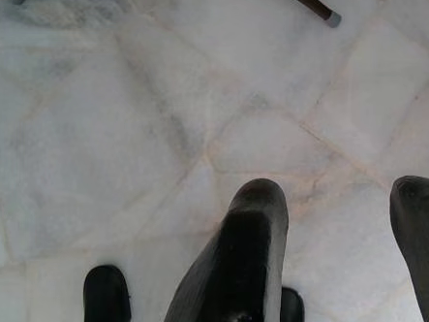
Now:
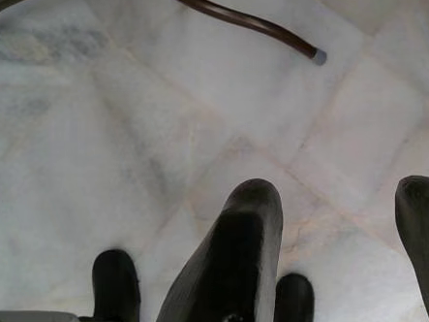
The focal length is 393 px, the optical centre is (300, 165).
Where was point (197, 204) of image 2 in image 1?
[216, 157]
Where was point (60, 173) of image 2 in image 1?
[84, 129]
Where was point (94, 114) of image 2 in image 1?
[117, 75]
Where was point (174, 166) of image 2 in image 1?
[194, 122]
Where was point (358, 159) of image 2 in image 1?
[372, 115]
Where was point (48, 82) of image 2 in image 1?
[74, 45]
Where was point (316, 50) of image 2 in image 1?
[331, 12]
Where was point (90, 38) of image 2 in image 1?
[114, 4]
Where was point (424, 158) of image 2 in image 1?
out of view
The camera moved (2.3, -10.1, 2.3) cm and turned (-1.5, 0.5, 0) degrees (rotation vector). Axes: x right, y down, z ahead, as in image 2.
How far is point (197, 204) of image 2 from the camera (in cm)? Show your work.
Same point in image 1: (216, 157)
Lens distortion: small
Corrected for the turn = (216, 157) rotated by (1.5, -0.5, 0) degrees = (212, 147)
Shift in y = 147 - 204 = -57 px
Pixels from centre = 147 - 165 = -18 px
Depth = (focal length * move down - pixels from centre * move ahead) / shift = (393 * (-10.1) - (-18) * 2.3) / (-57) = (-3969.3 - (-41.4)) / (-57) = -3927.9 / (-57) = 68.9 cm
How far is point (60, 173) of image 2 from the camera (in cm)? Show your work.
Same point in image 1: (84, 129)
Lens distortion: small
Corrected for the turn = (84, 129) rotated by (1.5, -0.5, 0) degrees = (79, 118)
Shift in y = 118 - 173 = -55 px
Pixels from centre = 118 - 165 = -47 px
Depth = (focal length * move down - pixels from centre * move ahead) / shift = (393 * (-10.1) - (-47) * 2.3) / (-55) = (-3969.3 - (-108.1)) / (-55) = -3861.2 / (-55) = 70.2 cm
